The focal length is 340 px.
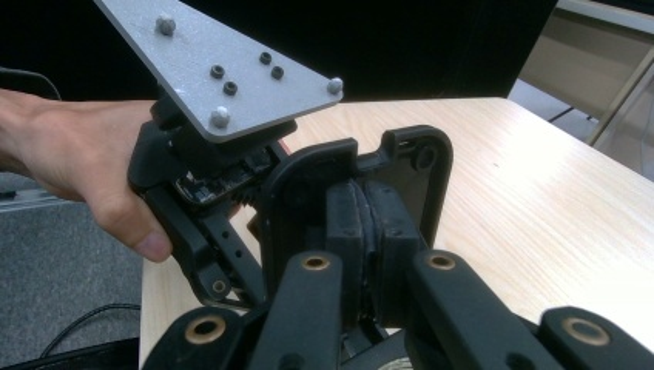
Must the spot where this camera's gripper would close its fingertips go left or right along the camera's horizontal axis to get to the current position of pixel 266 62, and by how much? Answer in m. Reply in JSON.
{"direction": "left", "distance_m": 0.031}

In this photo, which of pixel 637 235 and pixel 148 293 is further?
pixel 637 235

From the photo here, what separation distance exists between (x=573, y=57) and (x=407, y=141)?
5.802 ft

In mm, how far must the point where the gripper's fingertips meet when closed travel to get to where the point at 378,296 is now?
40

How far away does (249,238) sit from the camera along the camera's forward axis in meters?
0.273

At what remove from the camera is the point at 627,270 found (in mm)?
298

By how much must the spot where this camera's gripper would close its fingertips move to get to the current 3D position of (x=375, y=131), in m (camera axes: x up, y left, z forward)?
(0.076, -0.056, 0.327)

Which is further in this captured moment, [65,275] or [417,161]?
[65,275]

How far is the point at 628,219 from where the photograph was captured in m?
0.359

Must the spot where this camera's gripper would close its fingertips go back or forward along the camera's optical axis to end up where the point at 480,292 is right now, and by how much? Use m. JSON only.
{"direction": "back", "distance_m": 0.052}

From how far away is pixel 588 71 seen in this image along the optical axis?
4.567 ft

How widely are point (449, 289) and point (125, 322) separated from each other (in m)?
1.015

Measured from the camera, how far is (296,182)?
10.1cm

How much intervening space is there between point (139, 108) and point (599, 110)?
174.9cm

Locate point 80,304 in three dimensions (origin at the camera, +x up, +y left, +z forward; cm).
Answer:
(-31.7, 64.9, 88.0)

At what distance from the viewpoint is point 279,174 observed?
0.315 feet

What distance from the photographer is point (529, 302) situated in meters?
0.257

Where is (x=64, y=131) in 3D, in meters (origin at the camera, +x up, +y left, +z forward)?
(0.024, 0.118, 0.149)

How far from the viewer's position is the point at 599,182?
1.343 feet

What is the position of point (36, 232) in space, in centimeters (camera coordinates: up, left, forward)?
(-14.8, 91.1, 104.5)

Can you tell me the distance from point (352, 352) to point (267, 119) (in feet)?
0.304

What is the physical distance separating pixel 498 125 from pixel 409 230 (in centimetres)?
50.0

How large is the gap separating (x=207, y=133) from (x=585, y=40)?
1.796 metres

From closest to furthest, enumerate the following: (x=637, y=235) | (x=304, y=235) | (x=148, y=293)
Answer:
(x=304, y=235)
(x=148, y=293)
(x=637, y=235)

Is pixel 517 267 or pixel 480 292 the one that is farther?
pixel 517 267

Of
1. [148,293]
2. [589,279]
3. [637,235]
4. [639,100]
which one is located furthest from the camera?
[639,100]

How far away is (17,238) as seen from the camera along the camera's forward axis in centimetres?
102.1
